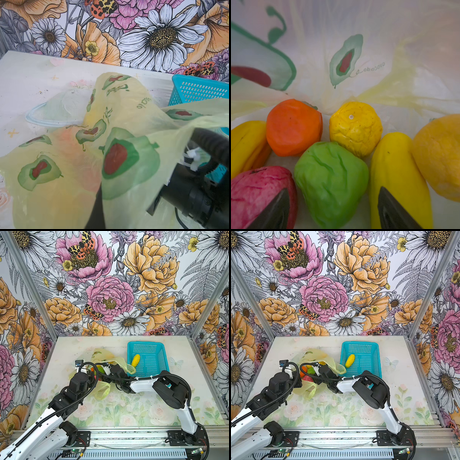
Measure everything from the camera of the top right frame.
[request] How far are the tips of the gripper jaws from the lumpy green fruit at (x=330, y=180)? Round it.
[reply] 0.02 meters
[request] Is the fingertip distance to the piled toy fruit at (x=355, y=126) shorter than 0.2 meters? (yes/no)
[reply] yes
